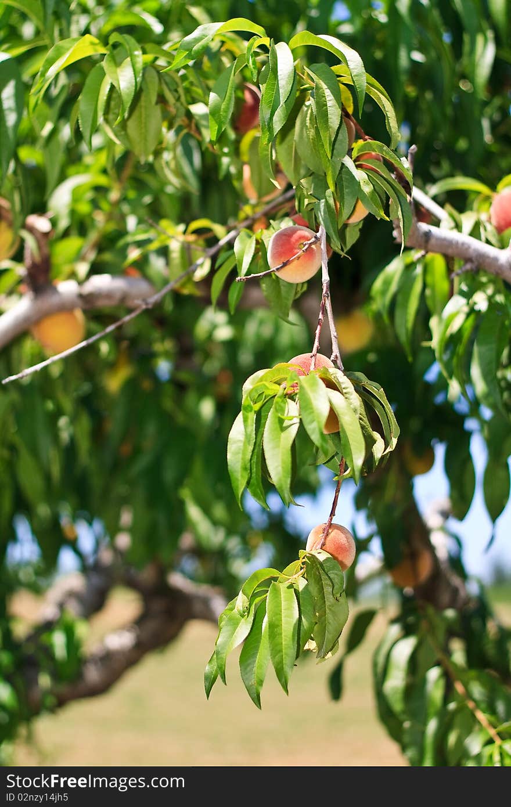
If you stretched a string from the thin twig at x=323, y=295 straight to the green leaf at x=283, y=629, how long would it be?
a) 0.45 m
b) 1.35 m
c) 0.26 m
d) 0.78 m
a
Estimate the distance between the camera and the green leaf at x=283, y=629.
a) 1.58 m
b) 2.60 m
a
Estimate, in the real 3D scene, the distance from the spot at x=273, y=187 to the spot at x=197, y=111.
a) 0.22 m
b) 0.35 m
a
